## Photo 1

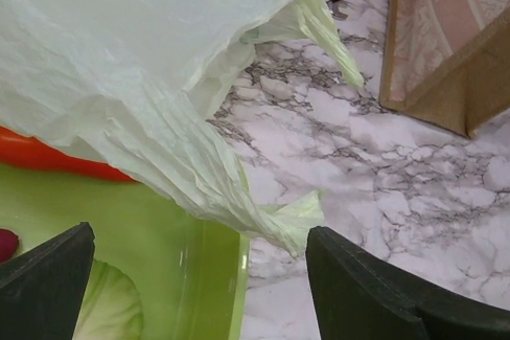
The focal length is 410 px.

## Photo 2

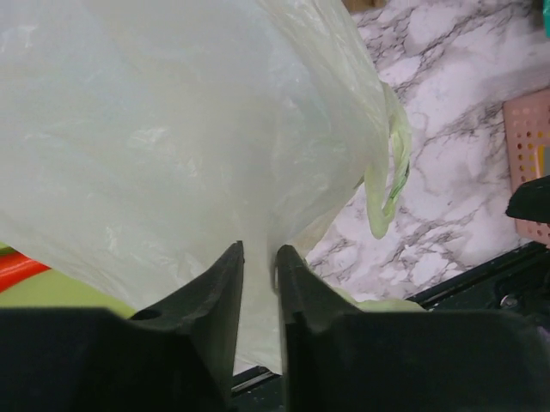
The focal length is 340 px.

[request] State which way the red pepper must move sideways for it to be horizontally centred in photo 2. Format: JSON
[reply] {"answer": "right"}
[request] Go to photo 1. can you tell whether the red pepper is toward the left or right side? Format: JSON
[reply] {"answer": "left"}
